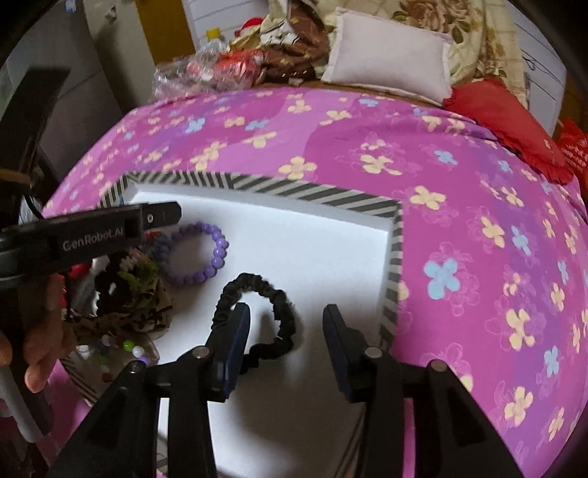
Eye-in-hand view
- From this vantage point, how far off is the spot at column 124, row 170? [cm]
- The camera is 33.2 centimeters from the spot at column 124, row 170.
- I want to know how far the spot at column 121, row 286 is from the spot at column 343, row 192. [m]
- approx 0.203 meters
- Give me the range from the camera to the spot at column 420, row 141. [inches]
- Somewhere near 10.0 inches.
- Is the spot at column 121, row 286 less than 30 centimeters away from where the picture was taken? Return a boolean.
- True
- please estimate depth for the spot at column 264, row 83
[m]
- Estimated at 0.606 meters.
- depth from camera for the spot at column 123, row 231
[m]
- 0.086 meters.
